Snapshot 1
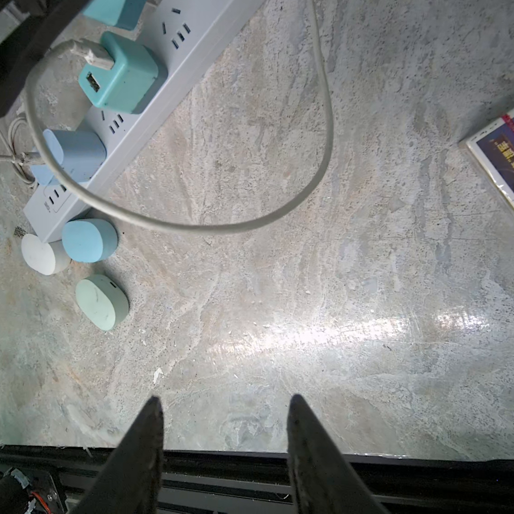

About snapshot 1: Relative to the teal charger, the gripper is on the right.
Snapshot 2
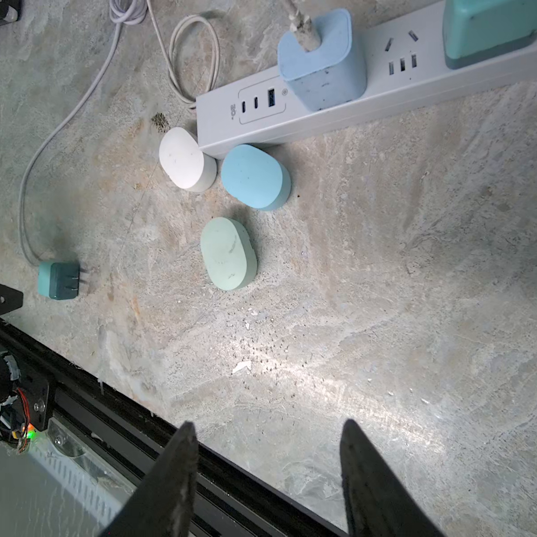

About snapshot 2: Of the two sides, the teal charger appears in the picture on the right.
